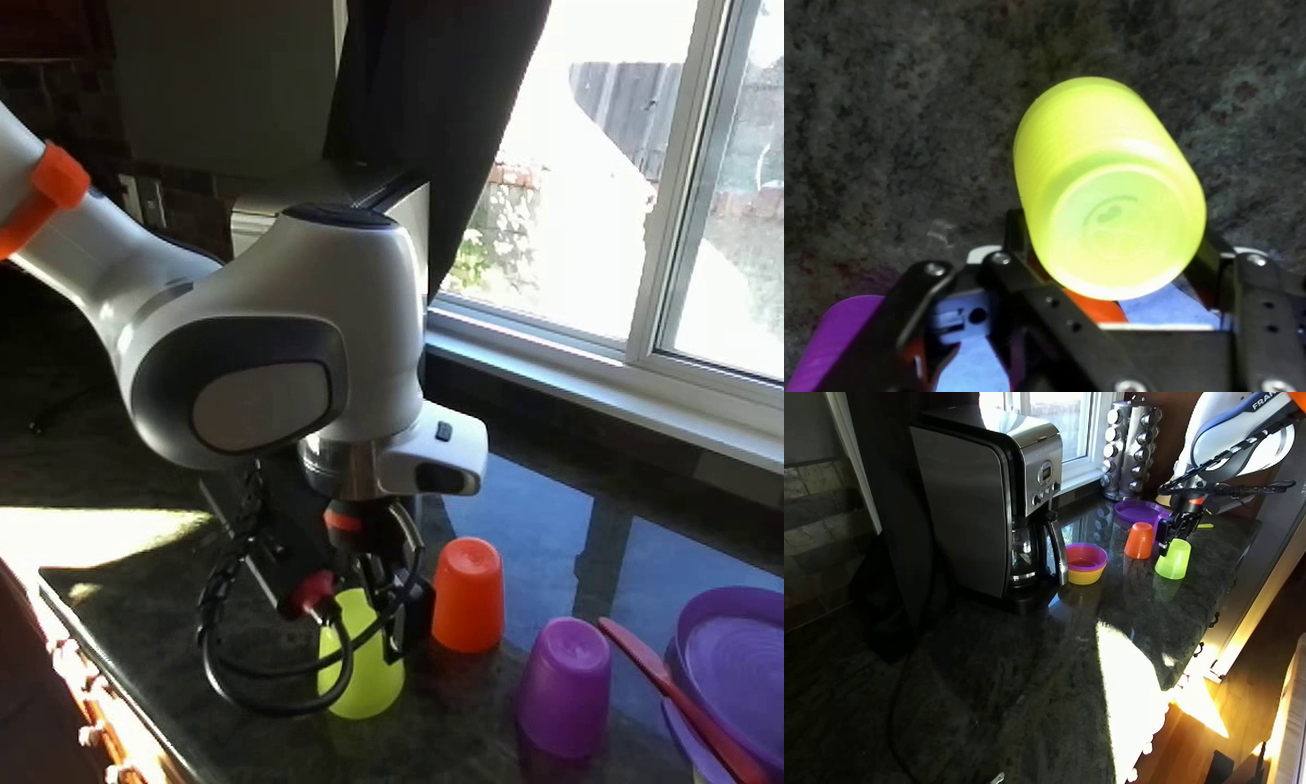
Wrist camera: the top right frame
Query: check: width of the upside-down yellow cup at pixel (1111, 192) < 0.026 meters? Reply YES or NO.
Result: NO
